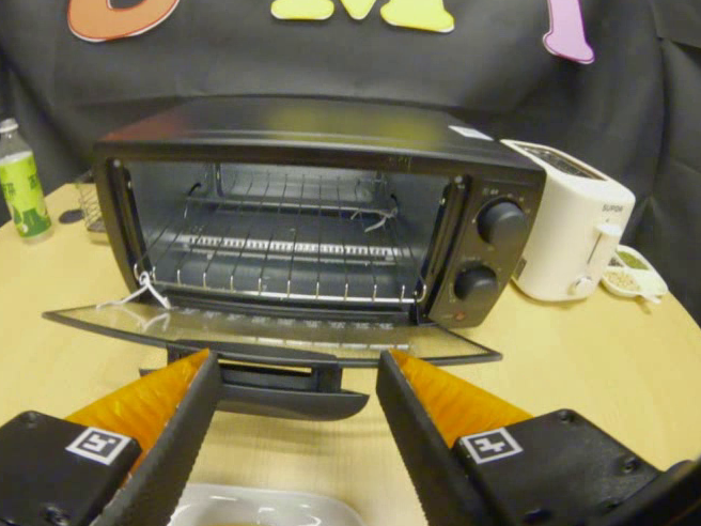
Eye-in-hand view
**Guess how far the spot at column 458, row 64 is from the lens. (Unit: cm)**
approximately 50.9 centimeters

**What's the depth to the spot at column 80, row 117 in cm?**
approximately 45.7 centimeters

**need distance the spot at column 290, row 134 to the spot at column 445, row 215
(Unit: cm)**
approximately 12.1 centimeters

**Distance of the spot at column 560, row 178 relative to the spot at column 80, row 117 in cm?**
approximately 79.3 centimeters

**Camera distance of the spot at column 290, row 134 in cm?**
approximately 20.3 centimeters

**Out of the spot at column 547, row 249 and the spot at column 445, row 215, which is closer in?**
the spot at column 445, row 215

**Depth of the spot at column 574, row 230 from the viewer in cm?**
approximately 29.8 centimeters

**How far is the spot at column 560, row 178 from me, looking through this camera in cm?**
approximately 29.1 centimeters

